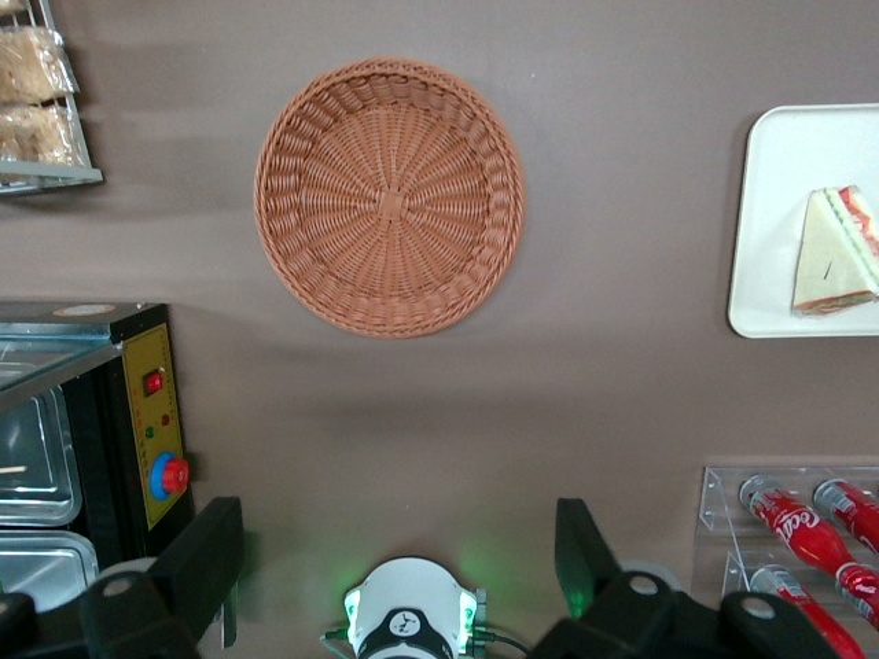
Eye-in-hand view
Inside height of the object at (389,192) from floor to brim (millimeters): 43
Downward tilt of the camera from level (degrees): 76
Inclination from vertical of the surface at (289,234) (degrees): 39
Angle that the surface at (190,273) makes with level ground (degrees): 0
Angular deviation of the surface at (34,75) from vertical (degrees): 84
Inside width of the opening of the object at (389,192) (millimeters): 274
